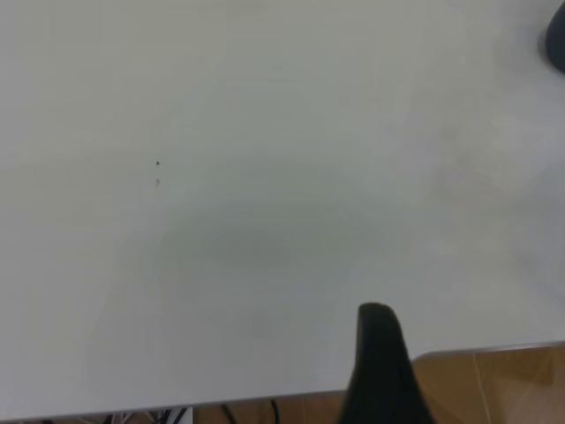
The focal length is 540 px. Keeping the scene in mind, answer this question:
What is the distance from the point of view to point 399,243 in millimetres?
507

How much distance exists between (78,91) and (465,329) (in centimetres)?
45.4

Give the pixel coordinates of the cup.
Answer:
(558,40)

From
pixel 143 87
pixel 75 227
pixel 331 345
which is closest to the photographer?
pixel 331 345

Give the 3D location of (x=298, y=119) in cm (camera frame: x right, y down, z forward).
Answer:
(1.1, -10.4, 56.6)

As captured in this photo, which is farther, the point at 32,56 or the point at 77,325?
the point at 32,56

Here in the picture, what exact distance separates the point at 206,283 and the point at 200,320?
3.4 cm

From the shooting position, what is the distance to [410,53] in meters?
0.605

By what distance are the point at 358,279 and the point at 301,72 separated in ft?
0.794

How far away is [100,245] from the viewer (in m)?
0.503

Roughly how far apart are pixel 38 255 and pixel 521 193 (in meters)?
0.460

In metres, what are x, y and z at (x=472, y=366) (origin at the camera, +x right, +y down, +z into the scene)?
(0.485, 0.389, 1.436)

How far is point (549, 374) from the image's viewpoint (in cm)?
143.3

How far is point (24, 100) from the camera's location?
1.877ft

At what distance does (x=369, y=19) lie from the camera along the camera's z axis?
2.051 feet

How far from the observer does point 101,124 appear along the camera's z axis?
1.838 ft

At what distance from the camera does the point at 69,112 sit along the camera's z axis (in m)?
0.566

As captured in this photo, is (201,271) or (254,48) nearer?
(201,271)
